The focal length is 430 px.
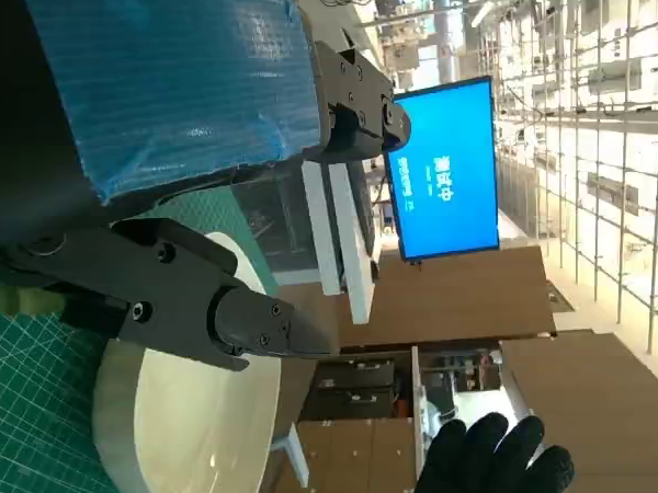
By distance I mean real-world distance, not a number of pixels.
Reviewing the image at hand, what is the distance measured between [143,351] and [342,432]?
8.786ft

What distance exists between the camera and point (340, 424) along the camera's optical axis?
2.78m

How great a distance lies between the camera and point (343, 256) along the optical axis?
1418 mm

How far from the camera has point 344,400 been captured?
3.05 metres

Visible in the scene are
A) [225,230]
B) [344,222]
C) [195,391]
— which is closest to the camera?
[195,391]

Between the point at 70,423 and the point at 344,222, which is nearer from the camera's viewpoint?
the point at 70,423

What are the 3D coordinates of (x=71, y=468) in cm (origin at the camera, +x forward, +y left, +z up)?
(26.1, 15.8, -13.7)

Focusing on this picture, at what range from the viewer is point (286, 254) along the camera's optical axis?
1708mm

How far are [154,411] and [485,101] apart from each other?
1.34 meters

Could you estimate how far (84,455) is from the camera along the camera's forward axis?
0.27m

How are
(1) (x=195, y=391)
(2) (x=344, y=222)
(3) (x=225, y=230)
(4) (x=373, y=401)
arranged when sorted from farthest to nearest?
1. (4) (x=373, y=401)
2. (2) (x=344, y=222)
3. (3) (x=225, y=230)
4. (1) (x=195, y=391)

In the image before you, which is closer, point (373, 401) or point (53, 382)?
point (53, 382)

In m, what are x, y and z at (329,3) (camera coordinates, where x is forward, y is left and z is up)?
(2.164, -0.003, 1.219)

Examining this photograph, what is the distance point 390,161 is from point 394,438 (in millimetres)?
1836

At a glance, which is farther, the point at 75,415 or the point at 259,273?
the point at 259,273

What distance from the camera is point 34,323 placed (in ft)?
0.81

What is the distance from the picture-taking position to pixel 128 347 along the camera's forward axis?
0.28 metres

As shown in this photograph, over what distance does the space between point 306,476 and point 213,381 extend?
753mm

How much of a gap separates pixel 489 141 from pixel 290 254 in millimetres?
831

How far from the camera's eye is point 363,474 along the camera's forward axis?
2.35m

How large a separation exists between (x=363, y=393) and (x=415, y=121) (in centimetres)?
219.4

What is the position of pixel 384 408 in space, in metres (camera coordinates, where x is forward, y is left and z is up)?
(2.926, -0.381, -1.111)

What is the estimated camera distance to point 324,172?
132.4cm
